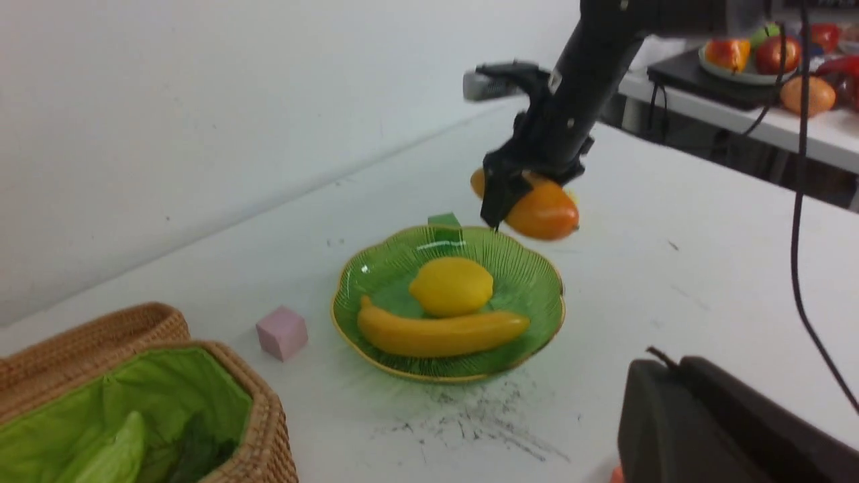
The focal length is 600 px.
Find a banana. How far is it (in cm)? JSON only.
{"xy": [454, 336], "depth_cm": 58.3}
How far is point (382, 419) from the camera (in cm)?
56.3
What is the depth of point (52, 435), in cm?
43.9
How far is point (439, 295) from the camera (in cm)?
61.4
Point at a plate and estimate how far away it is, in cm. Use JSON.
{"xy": [380, 270], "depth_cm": 69.7}
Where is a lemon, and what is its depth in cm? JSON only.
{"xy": [451, 284], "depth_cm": 61.5}
